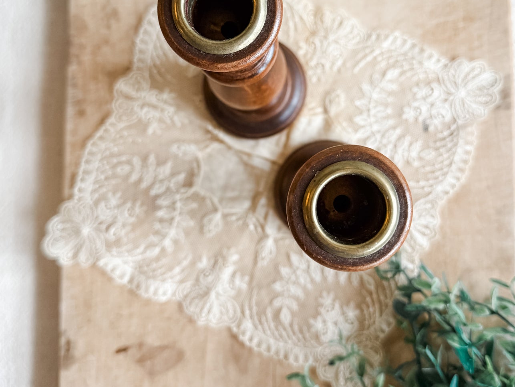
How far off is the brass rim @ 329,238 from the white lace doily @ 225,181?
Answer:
10.6 centimetres.
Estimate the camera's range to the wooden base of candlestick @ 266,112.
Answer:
38.3 centimetres.
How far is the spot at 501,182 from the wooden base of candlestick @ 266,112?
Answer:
13.4 centimetres.
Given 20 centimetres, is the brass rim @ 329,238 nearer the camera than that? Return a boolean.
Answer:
False
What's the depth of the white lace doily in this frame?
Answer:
40.3 centimetres.
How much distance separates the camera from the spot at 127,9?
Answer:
41.2 centimetres.
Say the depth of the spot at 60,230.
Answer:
40.2 centimetres.
